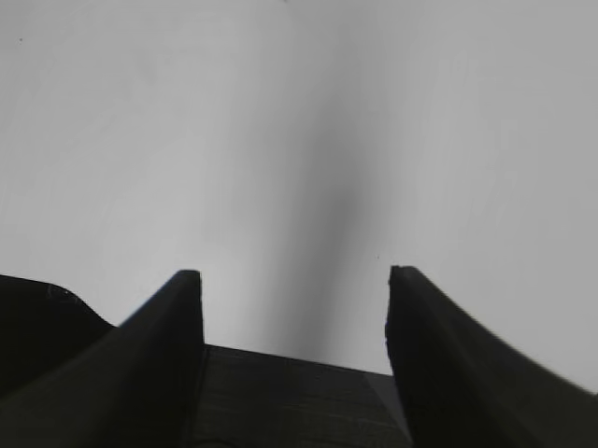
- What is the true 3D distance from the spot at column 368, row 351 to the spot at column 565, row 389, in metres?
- Around 0.296 metres.
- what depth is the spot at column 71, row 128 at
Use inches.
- It's 13.0 inches away.
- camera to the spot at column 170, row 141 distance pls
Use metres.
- Depth: 0.337 metres.
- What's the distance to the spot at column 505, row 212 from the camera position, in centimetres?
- I'd say 36.4 centimetres.
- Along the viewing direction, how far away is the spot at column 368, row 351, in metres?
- Roughly 0.352 metres from the viewpoint.
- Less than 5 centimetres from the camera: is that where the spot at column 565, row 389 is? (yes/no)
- No.
